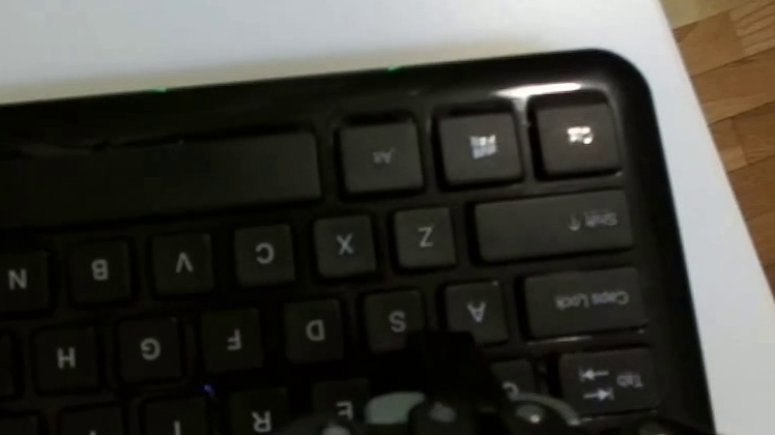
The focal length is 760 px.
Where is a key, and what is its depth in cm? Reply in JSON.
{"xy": [475, 311], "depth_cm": 17.6}
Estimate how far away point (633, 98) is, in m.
0.19
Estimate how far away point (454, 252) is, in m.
0.18
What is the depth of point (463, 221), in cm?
18.0
